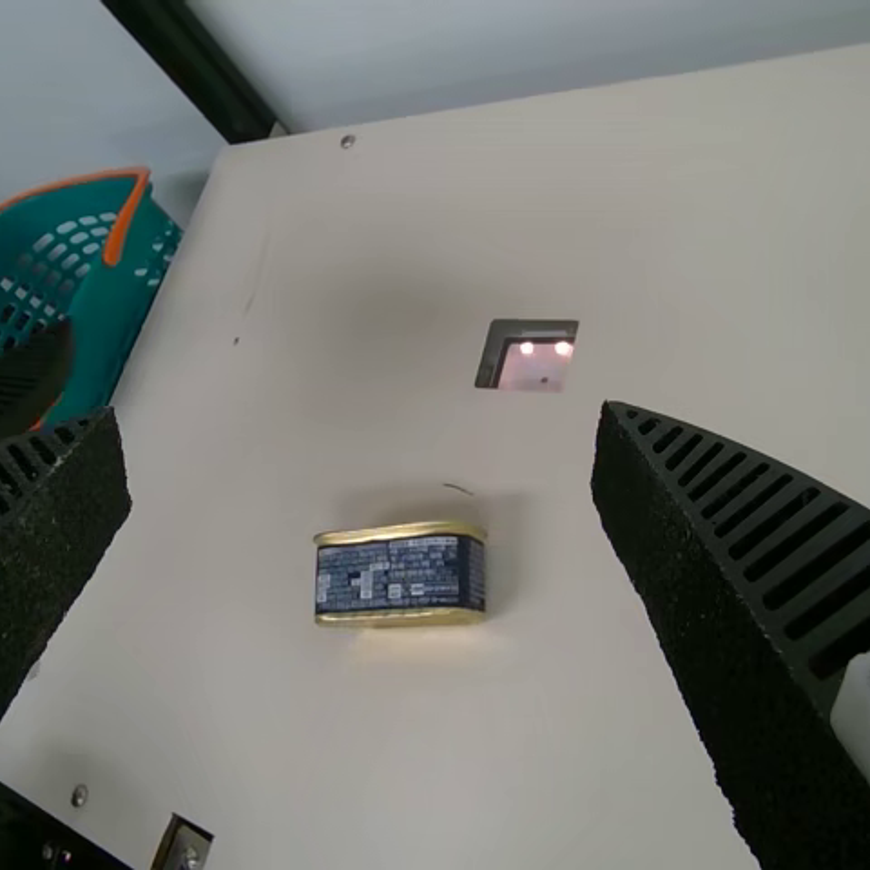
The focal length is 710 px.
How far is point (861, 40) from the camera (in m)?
0.476
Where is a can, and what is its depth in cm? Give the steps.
Pixel: (399, 577)
Edges: (316, 573), (484, 573)
Apparent size = 484 - 316 = 168 px
Real size: about 9.7 cm
Depth = focal length * real size / apparent size = 710 * 9.7 / 168 = 41.0 cm
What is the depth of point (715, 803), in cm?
32.8
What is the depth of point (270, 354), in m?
0.579
